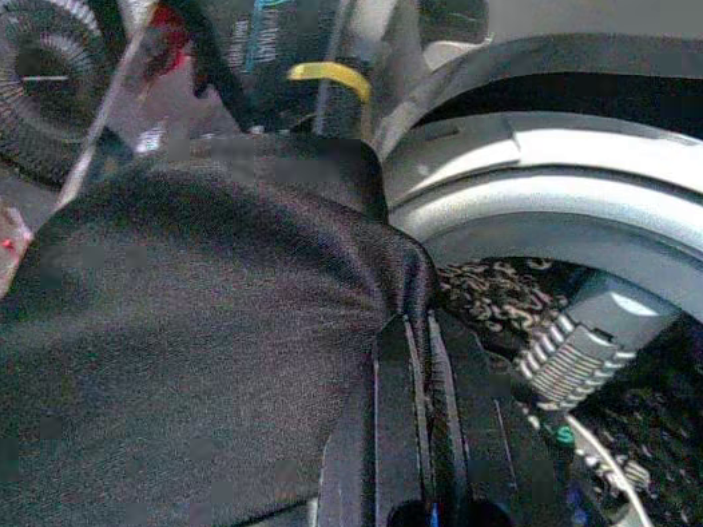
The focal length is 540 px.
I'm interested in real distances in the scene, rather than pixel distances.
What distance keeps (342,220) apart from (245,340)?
36mm

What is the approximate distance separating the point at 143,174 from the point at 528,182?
256 millimetres

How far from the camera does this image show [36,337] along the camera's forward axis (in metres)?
0.135

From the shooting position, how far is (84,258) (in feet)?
0.475

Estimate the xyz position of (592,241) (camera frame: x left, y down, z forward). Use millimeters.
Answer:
(-162, -15, 359)

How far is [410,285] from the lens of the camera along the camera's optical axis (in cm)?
11.9

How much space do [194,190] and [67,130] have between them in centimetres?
88.5

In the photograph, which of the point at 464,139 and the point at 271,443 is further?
the point at 464,139

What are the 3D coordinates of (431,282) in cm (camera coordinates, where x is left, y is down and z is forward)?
(-1.7, 0.4, 11.8)

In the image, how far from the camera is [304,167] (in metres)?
0.147

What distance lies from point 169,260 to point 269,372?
0.042 meters

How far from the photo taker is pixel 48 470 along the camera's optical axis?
113 mm

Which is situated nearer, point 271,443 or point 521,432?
point 521,432

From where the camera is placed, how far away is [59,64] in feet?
2.625

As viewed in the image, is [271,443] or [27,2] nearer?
[271,443]

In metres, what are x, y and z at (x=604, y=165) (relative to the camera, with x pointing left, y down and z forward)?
(-0.153, -0.060, 0.323)

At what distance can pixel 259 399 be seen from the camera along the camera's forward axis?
0.113m

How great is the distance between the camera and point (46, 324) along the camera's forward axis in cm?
13.7

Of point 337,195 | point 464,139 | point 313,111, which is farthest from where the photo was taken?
point 464,139

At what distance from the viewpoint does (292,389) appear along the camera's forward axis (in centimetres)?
11.2

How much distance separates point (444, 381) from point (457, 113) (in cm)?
26.9

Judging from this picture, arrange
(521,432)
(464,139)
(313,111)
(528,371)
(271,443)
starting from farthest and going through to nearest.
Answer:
(528,371) → (464,139) → (313,111) → (271,443) → (521,432)

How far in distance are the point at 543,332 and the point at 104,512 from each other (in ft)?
1.671
